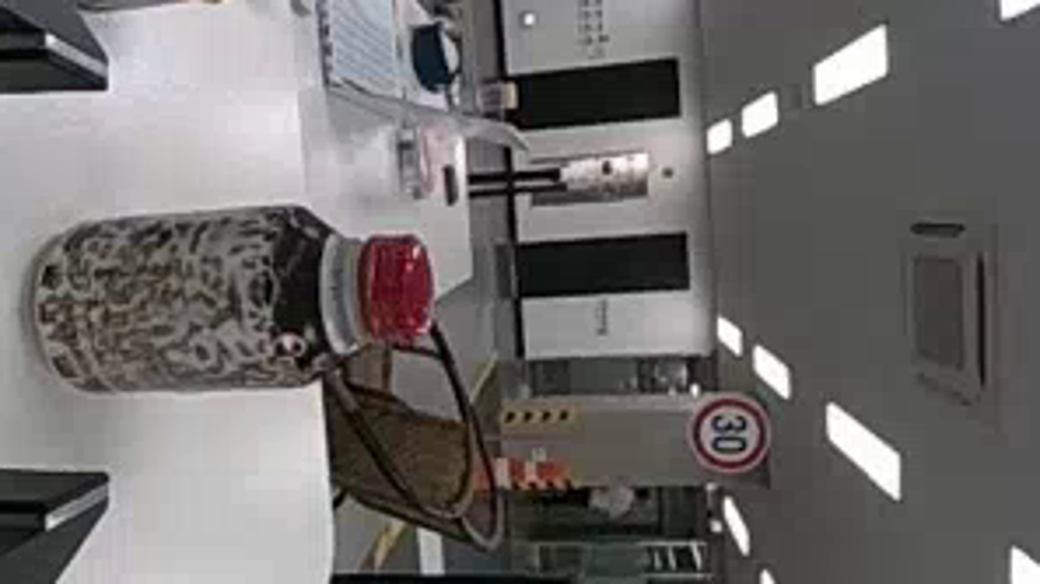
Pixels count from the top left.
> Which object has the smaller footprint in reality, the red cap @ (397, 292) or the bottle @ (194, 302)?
The red cap.
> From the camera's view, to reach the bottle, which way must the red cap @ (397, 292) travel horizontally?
Left.
